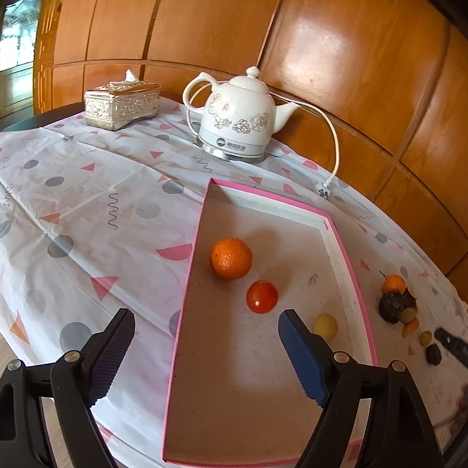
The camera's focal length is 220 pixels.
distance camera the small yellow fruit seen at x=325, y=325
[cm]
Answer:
About 17.5 cm.
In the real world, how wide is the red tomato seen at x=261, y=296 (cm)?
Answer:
About 2.9 cm.
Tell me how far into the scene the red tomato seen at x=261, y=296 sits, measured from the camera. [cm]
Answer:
It's roughly 17.9 cm from the lens.
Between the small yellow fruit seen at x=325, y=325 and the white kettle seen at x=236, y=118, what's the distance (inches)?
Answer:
I get 13.9 in.
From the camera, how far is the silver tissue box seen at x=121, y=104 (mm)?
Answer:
About 385 mm from the camera.
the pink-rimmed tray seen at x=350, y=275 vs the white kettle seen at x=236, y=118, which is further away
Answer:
My answer is the white kettle.
